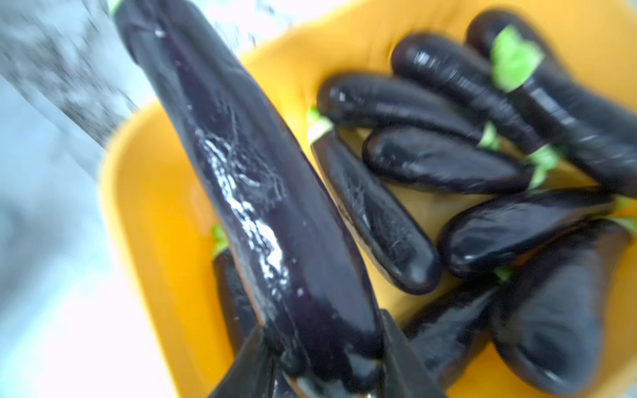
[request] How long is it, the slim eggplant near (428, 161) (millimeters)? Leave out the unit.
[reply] 135
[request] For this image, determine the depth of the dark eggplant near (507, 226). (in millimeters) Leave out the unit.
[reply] 151
